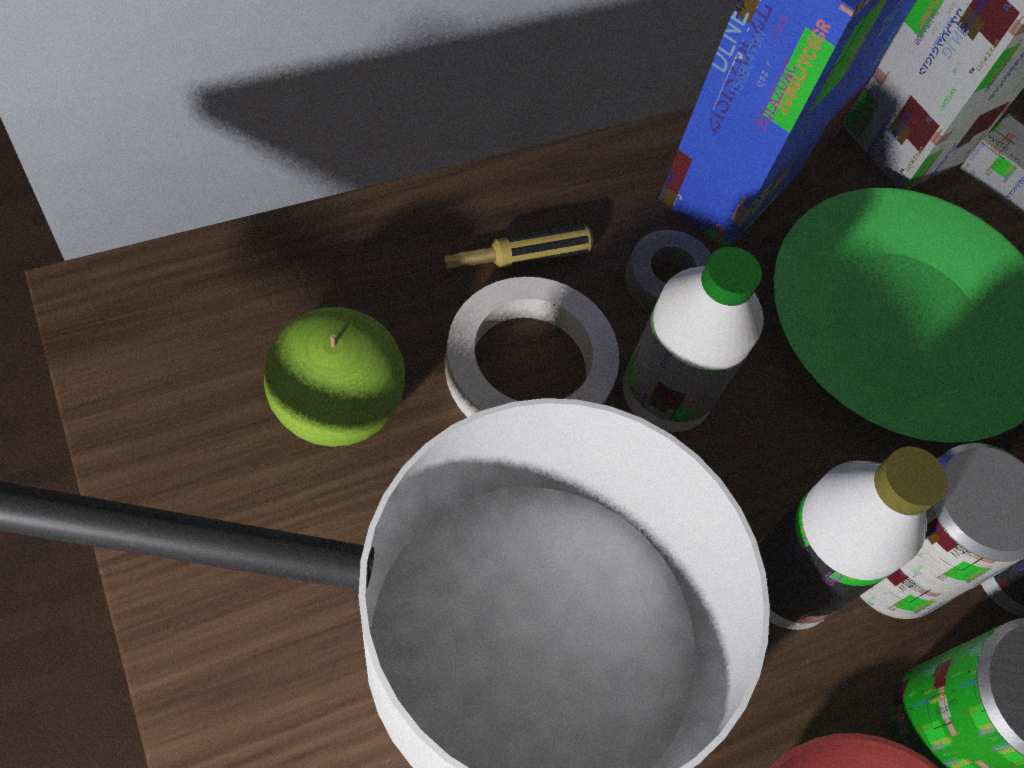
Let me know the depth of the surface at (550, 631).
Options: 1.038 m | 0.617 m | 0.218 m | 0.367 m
0.617 m

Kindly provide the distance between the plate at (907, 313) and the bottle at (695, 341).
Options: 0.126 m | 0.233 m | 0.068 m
0.233 m

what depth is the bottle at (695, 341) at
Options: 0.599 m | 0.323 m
0.599 m

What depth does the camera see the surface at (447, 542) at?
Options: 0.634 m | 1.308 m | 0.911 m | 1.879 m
0.634 m

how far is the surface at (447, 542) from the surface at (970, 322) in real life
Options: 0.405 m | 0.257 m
0.405 m

